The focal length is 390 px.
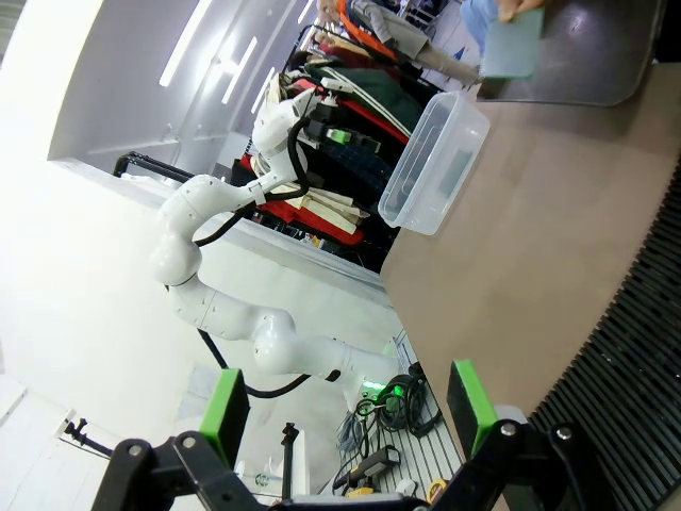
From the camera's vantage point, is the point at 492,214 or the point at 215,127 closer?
the point at 492,214

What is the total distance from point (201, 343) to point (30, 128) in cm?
168.7

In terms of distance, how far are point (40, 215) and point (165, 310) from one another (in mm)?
1003

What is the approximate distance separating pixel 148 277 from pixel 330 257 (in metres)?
1.13

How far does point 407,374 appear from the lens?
3.075 feet

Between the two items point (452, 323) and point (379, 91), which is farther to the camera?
point (379, 91)

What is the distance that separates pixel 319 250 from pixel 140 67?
192.1cm

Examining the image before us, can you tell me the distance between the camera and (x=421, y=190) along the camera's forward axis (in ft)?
2.51

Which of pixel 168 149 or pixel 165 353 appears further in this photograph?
pixel 168 149

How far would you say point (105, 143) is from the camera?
7.726 ft

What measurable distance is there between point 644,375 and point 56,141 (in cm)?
254.2

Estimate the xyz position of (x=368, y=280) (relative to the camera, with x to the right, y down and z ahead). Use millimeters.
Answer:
(169, 99, 2395)

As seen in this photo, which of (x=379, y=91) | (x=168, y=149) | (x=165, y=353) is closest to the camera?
(x=379, y=91)

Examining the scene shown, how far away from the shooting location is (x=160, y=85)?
2.81 m

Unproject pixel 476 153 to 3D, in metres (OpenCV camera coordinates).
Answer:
(0.290, -0.239, 0.773)

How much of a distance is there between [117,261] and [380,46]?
2691 millimetres

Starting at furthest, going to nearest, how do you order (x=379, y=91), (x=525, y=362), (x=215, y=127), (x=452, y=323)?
(x=215, y=127) → (x=379, y=91) → (x=452, y=323) → (x=525, y=362)

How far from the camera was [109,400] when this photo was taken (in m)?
2.25

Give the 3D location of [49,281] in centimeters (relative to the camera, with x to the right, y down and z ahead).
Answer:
(-184.9, 10.7, 193.9)

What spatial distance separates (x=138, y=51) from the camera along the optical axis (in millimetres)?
2150

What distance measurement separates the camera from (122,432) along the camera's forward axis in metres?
2.35

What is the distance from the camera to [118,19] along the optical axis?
5.502 ft

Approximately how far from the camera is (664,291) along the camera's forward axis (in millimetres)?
256
